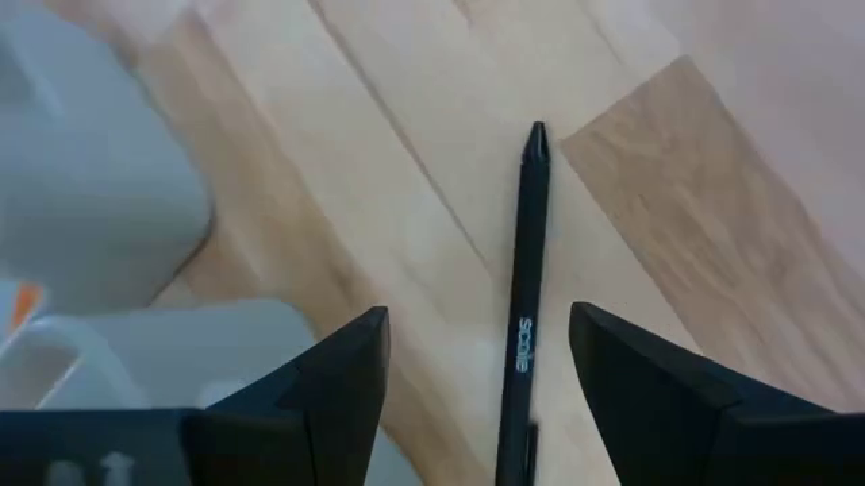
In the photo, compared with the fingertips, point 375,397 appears lower.
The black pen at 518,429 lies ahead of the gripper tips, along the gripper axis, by 2.6 centimeters.
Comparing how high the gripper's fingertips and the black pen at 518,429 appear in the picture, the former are higher.
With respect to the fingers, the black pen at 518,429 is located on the right.
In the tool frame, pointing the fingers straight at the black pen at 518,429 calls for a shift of 1.8 centimeters to the right and 5.8 centimeters down.
